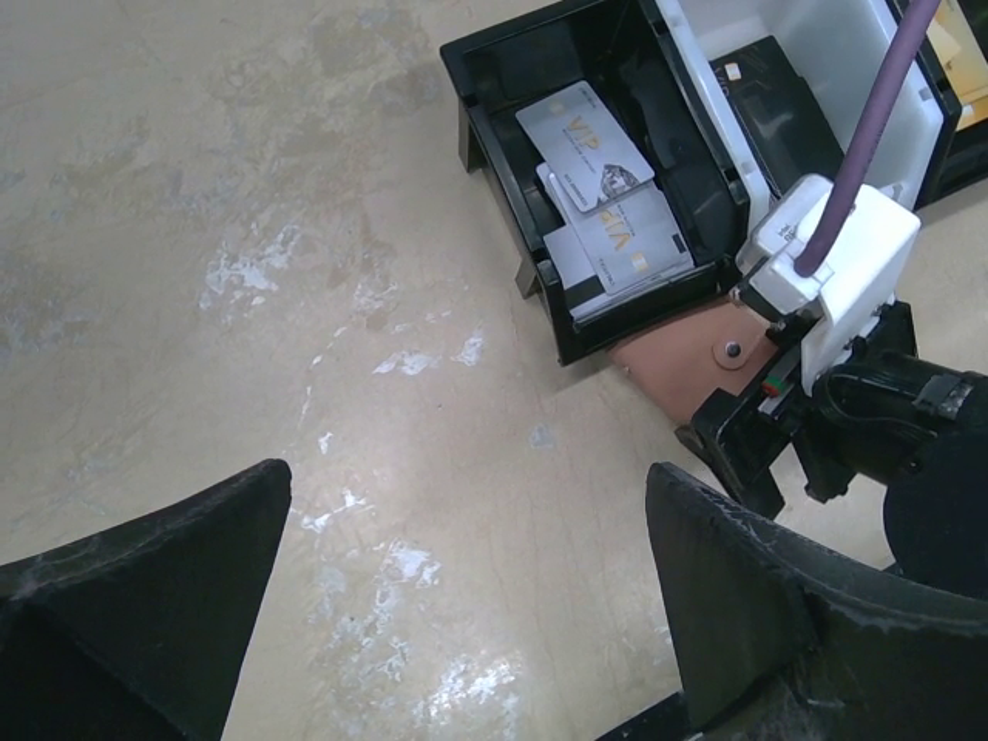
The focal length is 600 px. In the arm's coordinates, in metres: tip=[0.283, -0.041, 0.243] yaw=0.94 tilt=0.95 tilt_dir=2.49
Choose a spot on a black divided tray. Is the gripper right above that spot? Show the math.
Black divided tray: pixel (612, 45)
Going straight down, the gripper lands at: (476, 460)
Error right in the image ≈ 0.083 m
Error up in the image ≈ 0.253 m
Image right, in the arm's axes = (cos(yaw), sin(yaw)) = (cos(0.94), sin(0.94)) = (0.590, 0.808)
Image up, in the arm's axes = (-sin(yaw), cos(yaw)) = (-0.808, 0.590)
Move = error right · image right + error up · image up = 0.083 · (0.590, 0.808) + 0.253 · (-0.808, 0.590) = (-0.155, 0.216) m
New position = tip + move = (0.283, -0.041) + (-0.155, 0.216) = (0.128, 0.175) m
Length of the move = √((-0.155)² + 0.216²) = 0.266 m
Lined up (within 0.02 m)? 0.266 ≥ 0.02, so no
